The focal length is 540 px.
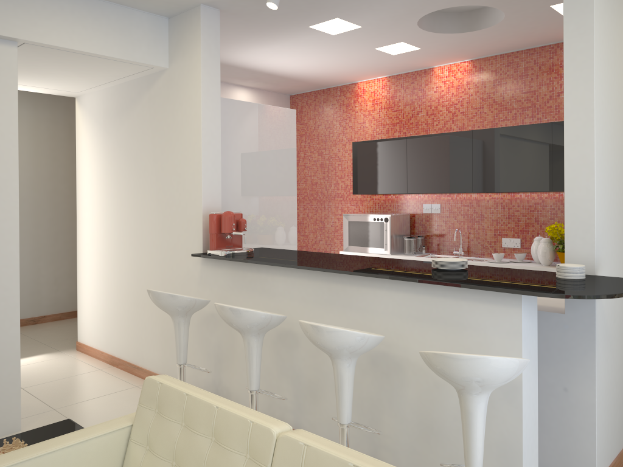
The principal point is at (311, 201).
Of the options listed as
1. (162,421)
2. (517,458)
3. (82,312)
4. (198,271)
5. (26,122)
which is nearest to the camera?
(162,421)

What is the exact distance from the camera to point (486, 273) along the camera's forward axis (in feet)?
9.86

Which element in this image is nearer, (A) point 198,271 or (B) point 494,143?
(A) point 198,271

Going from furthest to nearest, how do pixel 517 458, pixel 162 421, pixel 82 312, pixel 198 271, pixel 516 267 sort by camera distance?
pixel 82 312 → pixel 516 267 → pixel 198 271 → pixel 517 458 → pixel 162 421

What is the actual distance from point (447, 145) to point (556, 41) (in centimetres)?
147

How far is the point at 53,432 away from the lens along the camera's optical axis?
282 cm

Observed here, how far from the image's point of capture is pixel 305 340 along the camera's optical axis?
3.52m

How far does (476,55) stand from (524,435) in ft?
14.3

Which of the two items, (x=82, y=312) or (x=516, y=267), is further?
(x=82, y=312)

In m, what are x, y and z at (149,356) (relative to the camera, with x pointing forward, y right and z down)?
(4.85, -1.46, 1.39)

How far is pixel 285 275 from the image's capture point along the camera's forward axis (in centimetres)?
364

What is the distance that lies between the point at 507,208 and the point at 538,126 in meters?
0.99

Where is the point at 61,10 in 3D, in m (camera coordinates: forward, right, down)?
(3.95, -1.84, -1.41)

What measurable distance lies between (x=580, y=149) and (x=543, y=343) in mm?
1120

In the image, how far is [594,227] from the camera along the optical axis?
2.90m

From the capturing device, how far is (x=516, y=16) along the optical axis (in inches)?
183

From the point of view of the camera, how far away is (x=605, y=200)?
3.03 m

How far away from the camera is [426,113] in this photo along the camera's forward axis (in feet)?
21.1

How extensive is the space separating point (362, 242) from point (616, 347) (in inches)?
140

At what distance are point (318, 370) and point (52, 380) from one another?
9.37 feet

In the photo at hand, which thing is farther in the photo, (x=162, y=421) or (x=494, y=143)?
(x=494, y=143)

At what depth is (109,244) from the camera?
17.6ft

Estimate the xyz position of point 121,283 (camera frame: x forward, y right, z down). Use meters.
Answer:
(5.20, -1.84, 0.79)
